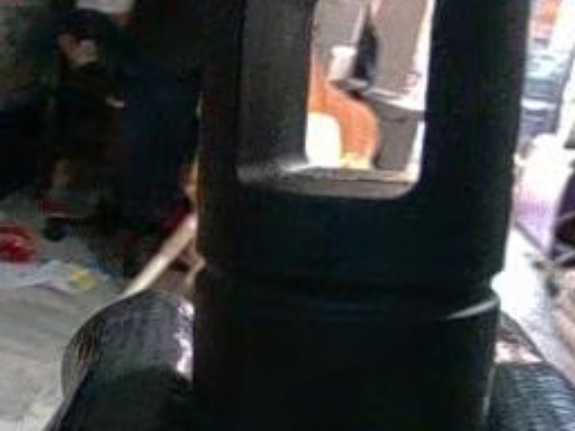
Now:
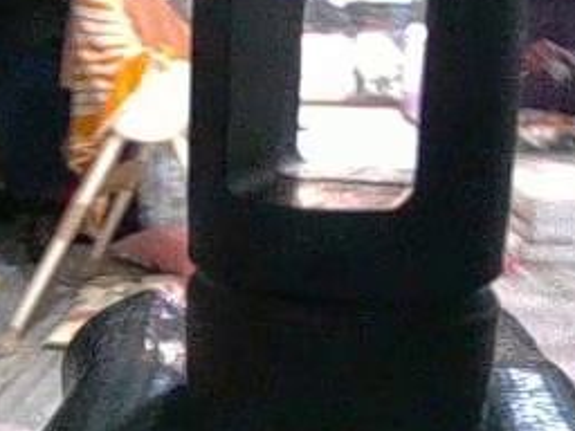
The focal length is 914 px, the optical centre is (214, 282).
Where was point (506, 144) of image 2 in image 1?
on the gripper
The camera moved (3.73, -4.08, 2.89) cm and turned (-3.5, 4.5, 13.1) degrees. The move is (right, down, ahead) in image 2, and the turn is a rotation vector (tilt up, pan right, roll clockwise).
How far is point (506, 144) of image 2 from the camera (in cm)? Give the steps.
Same point in image 1: it moves with the camera, so can't triangulate
Estimated depth ≈ 6.4 cm
